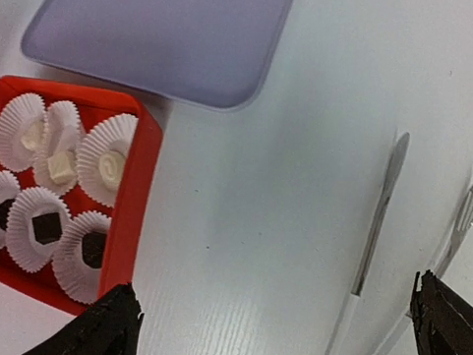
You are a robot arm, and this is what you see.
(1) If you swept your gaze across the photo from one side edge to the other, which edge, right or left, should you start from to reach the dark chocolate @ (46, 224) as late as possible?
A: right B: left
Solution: A: right
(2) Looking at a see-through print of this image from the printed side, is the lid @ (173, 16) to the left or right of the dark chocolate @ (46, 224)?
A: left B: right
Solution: B: right
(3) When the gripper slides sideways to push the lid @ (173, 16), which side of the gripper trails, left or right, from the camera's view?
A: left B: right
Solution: B: right
